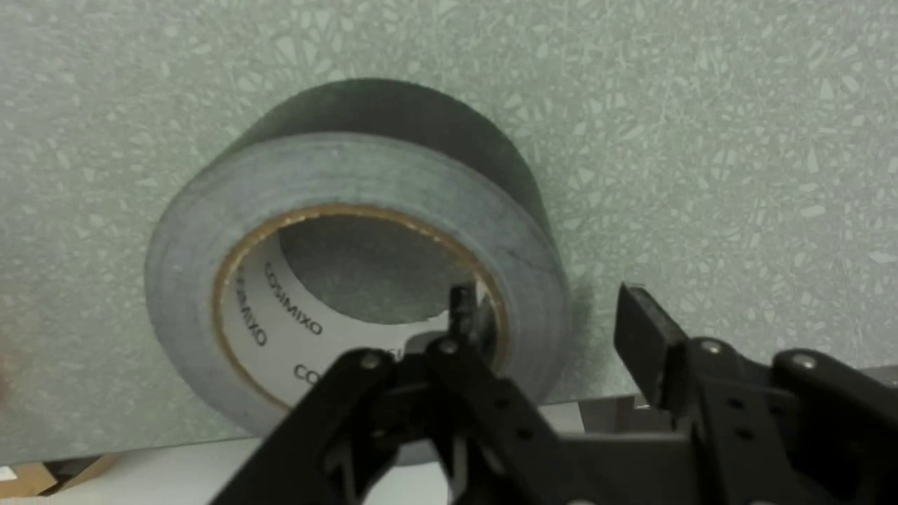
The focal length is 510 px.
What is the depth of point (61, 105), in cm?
16.3
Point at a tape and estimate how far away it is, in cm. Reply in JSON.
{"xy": [366, 204], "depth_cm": 12.3}
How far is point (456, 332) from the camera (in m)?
0.135
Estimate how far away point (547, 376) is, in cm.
15.4
